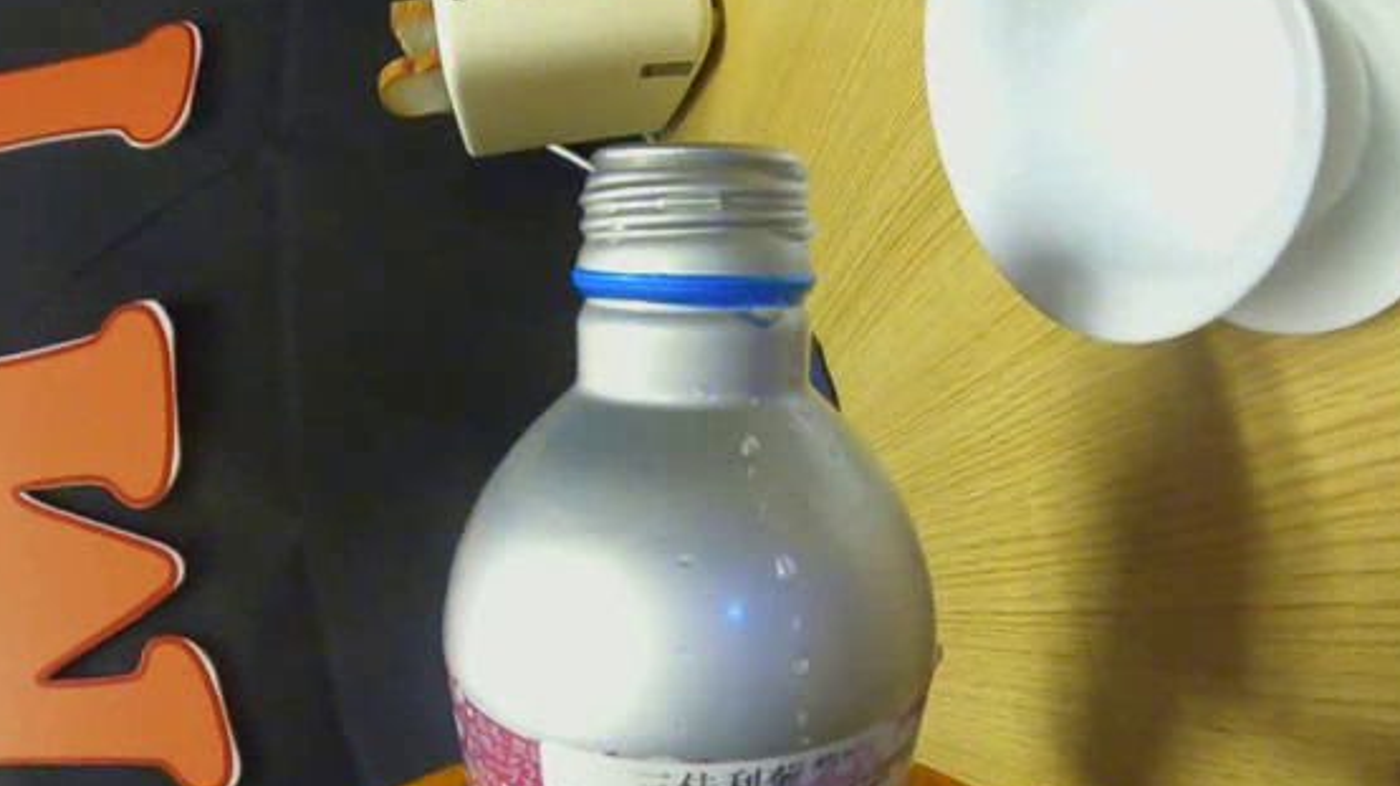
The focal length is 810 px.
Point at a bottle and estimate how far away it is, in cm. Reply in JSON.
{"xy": [688, 582], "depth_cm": 7.7}
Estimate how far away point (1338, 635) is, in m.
0.10
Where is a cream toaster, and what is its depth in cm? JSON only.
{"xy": [569, 24], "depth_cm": 32.8}
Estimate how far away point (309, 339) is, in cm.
54.6
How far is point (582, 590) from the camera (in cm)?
7.9
